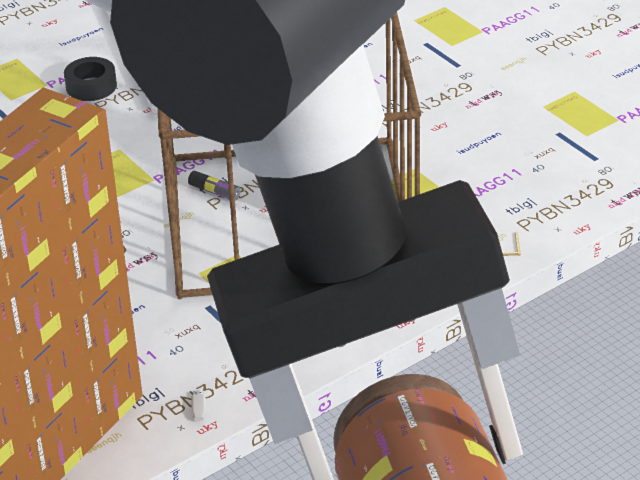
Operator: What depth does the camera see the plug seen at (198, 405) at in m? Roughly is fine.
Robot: 1.5
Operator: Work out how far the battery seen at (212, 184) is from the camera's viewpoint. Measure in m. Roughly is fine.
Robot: 1.7
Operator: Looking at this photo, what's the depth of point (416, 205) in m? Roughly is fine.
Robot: 0.9
